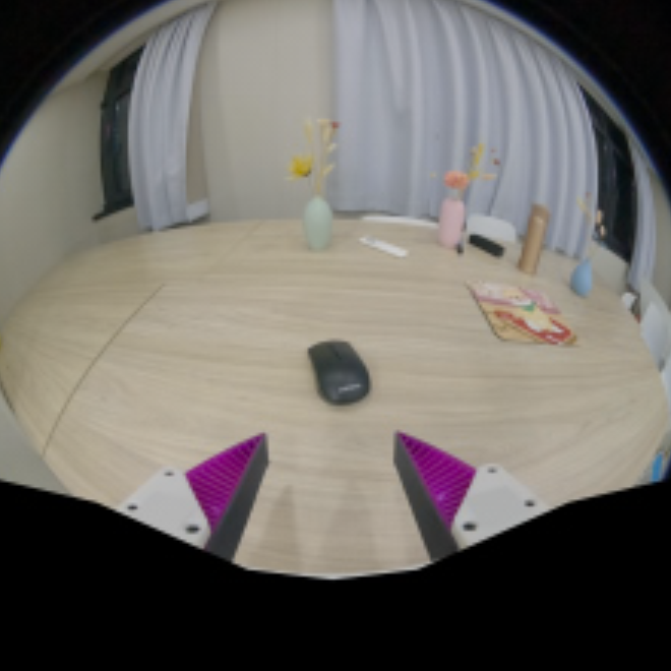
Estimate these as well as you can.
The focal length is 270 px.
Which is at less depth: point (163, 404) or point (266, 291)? Point (163, 404)
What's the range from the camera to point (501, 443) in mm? 244 millimeters
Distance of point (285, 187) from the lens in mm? 1176 millimeters
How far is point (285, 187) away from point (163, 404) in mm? 1222 millimeters
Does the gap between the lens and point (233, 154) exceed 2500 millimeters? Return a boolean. False
